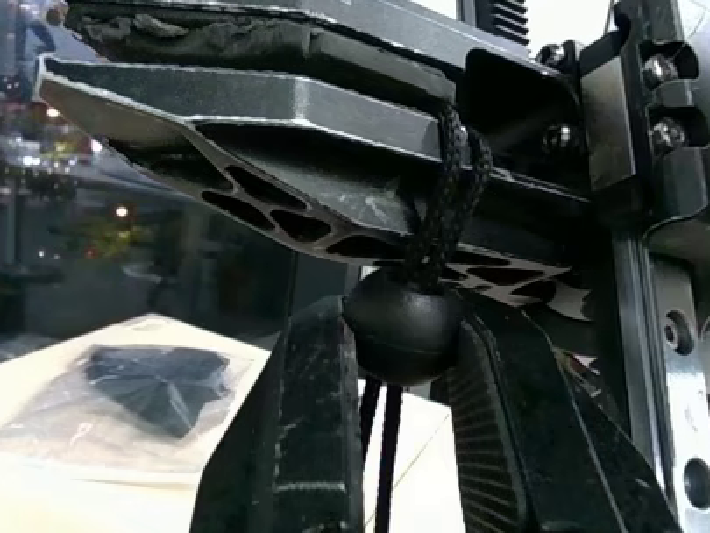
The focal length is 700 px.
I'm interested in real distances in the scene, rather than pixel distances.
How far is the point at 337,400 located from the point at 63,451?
0.491m

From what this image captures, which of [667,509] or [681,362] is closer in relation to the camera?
[667,509]

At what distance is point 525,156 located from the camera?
0.108m

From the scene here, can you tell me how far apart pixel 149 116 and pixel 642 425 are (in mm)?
74

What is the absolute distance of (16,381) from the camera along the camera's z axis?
0.591 meters

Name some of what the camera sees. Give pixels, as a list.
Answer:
- clear plastic bag (139,391)

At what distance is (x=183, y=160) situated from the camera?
87 millimetres

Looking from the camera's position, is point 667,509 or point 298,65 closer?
point 667,509

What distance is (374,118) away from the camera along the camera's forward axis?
8.5 centimetres

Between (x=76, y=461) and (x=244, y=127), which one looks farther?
(x=76, y=461)

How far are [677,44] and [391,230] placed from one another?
51 mm

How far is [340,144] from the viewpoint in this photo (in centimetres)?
8.4

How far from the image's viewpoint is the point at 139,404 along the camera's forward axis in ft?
1.853

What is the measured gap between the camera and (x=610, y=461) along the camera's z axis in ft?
0.214

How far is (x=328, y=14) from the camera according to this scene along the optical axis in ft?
0.274

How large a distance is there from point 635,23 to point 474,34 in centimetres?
2.4

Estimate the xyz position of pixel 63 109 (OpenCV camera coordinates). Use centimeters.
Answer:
(-3.5, -1.9, 8.2)

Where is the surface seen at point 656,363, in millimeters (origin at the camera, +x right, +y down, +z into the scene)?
(42, 14, 99)
